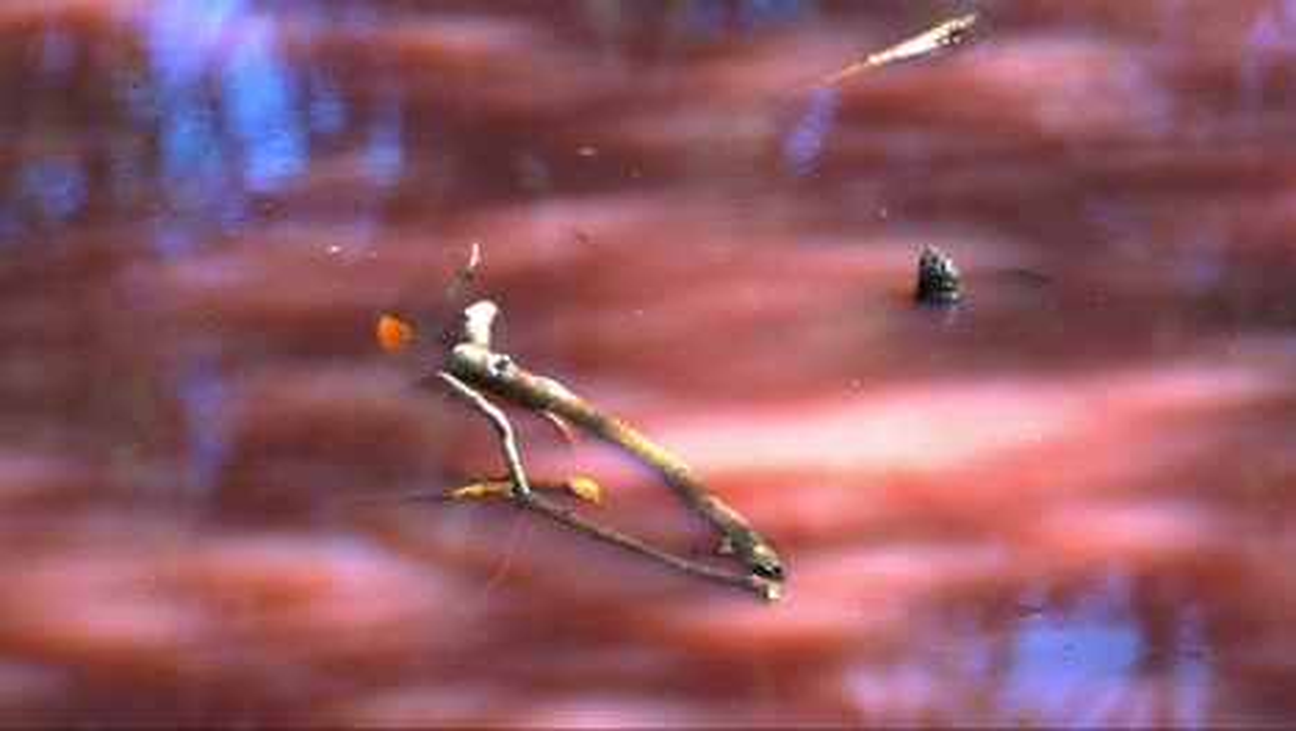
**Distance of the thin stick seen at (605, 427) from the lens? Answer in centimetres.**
About 254 cm.

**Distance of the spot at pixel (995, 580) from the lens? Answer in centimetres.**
About 237 cm.

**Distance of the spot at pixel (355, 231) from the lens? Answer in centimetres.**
About 281 cm.

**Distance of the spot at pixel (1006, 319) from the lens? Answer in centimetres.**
About 267 cm.

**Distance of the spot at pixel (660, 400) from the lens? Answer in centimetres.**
About 257 cm.

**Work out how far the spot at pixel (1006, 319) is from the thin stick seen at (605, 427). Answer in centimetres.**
About 41 cm.

